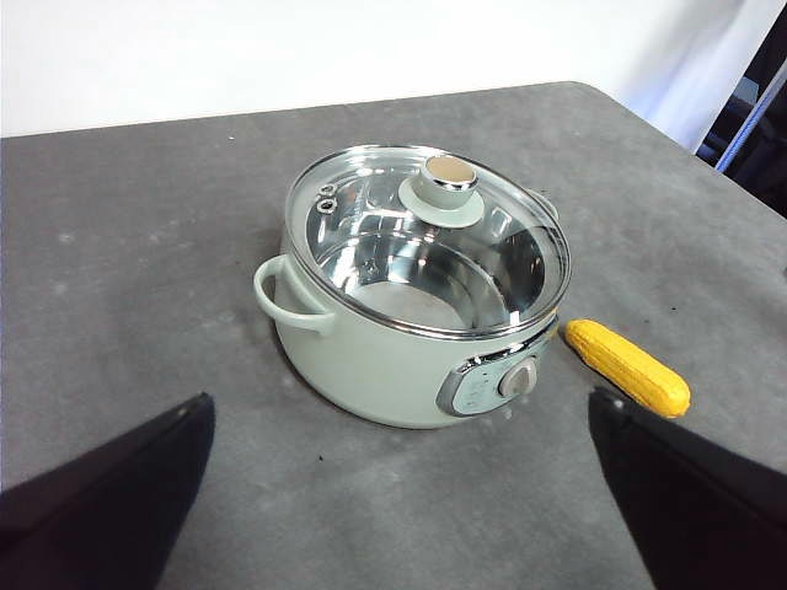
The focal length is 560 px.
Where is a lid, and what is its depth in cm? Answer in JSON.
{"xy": [427, 242], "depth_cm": 55.6}
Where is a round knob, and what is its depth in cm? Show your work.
Position in the image: (520, 380)
Endpoints: (504, 396), (535, 365)
Size in pixels = √((535 − 504)² + (396 − 365)²) = 44 px
True size ≈ 3.5 cm
Distance from the camera = focal length × true size ÷ size in pixels = 560 × 3.5 ÷ 44 = 44.5 cm
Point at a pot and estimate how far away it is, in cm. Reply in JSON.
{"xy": [422, 269], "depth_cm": 57.7}
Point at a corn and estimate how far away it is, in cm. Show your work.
Position in the image: (654, 386)
Endpoints: (566, 325), (686, 408)
Size in pixels = √((686 − 566)² + (408 − 325)²) = 146 px
True size ≈ 13.6 cm
Distance from the camera = focal length × true size ÷ size in pixels = 560 × 13.6 ÷ 146 = 52.2 cm
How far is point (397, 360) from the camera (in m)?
0.399
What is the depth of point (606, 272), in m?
0.695
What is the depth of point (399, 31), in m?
0.845
